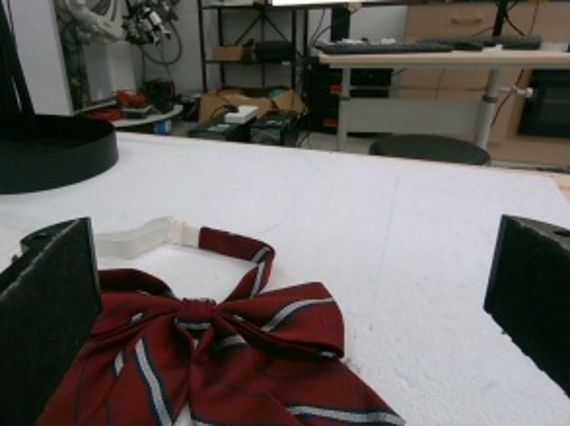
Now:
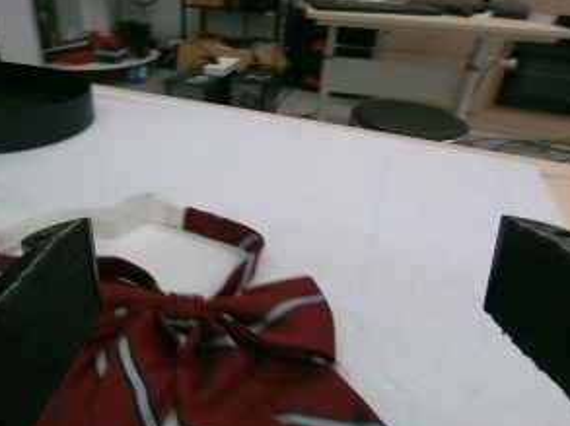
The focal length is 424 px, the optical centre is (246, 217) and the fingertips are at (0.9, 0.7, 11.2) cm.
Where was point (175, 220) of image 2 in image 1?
[191, 240]
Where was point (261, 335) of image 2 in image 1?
[271, 333]
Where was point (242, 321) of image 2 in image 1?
[252, 322]
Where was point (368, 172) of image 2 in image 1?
[379, 190]
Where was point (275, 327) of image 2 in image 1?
[284, 325]
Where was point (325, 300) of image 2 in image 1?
[335, 302]
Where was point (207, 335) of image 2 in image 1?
[219, 336]
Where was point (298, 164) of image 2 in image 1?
[310, 187]
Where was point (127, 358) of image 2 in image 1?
[143, 359]
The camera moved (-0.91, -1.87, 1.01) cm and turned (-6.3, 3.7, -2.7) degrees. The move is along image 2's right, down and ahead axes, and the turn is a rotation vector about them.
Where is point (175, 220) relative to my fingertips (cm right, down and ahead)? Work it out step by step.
Match in image 1: (191, 240)
Lens distortion: small
Corrected for the turn = (191, 240) rotated by (6.3, -3.7, 2.7) degrees = (163, 190)
Shift in y = 190 - 220 = -30 px
Pixels from centre = 190 - 217 = -27 px
Depth = (focal length * move down - pixels from centre * move ahead) / shift = (424 * (-1.87) - (-27) * 1.01) / (-30) = (-792.88 - (-27.27)) / (-30) = -765.61 / (-30) = 25.5 cm
Right of the camera = (x - centre x) * depth / focal length = (175 - 246) * 25.5 / 424 = -4.3 cm
Down from the camera = (y - centre y) * depth / focal length = (220 - 217) * 25.5 / 424 = 0.2 cm
From the fingertips = (right, down, depth) - fingertips = (-4.3, 0.2, 25.5) - (0.9, 0.7, 11.2) = (-5.2, -0.5, 14.3) cm
If I closed now, would that point be between the fingertips? no
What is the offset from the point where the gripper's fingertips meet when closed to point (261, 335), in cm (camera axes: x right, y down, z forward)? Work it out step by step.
Match in image 1: (271, 333)
Lens distortion: small
Corrected for the turn = (271, 333) rotated by (6.3, -3.7, 2.7) degrees = (239, 284)
Shift in y = 284 - 335 = -51 px
Pixels from centre = 284 - 217 = 67 px
Depth = (focal length * move down - pixels from centre * move ahead) / shift = (424 * (-1.87) - 67 * 1.01) / (-51) = (-792.88 - 67.67) / (-51) = -860.55 / (-51) = 16.9 cm
Right of the camera = (x - centre x) * depth / focal length = (261 - 246) * 16.9 / 424 = 0.6 cm
Down from the camera = (y - centre y) * depth / focal length = (335 - 217) * 16.9 / 424 = 4.7 cm
From the fingertips = (right, down, depth) - fingertips = (0.6, 4.7, 16.9) - (0.9, 0.7, 11.2) = (-0.3, 4.0, 5.7) cm
If I closed now, would that point be between the fingertips? no
